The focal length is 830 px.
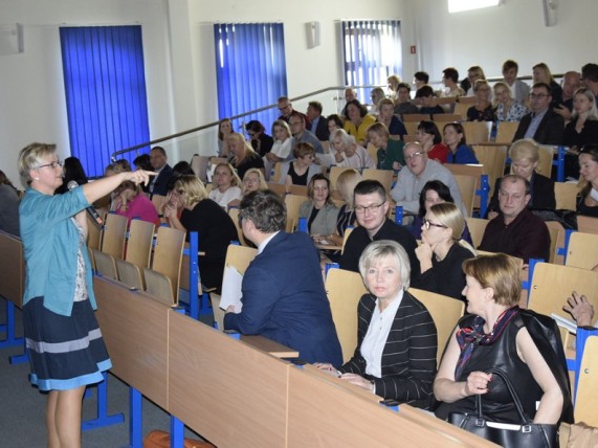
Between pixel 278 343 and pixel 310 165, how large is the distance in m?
5.17

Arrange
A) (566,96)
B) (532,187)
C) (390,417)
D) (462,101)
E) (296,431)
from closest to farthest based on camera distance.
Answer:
(390,417)
(296,431)
(532,187)
(566,96)
(462,101)

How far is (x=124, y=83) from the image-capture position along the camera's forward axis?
1299 cm

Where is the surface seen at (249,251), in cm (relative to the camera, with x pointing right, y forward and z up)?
(-26, 434, -15)

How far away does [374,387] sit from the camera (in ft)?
9.88

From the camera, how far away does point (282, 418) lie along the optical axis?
2.76 metres

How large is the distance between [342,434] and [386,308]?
0.89 m

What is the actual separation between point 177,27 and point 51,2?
189 centimetres

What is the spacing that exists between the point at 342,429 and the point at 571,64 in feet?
34.6

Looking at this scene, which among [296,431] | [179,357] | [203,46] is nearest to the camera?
[296,431]

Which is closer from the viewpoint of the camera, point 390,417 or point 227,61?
point 390,417

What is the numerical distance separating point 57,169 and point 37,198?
0.16 metres

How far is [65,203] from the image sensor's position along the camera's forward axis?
3.37 meters

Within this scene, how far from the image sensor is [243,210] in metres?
3.64

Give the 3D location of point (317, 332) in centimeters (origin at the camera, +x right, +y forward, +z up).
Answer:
(8, 348, -46)

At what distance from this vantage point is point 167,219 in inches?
268

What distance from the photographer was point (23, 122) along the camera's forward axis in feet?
40.9

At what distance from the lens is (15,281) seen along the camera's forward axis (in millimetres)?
5770

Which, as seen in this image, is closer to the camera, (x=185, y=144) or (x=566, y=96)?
(x=566, y=96)

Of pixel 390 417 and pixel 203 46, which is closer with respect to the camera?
pixel 390 417

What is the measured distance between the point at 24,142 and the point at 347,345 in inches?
389

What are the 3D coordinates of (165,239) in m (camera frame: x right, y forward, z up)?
(-0.89, 5.54, -0.10)

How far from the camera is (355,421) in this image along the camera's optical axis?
7.80ft
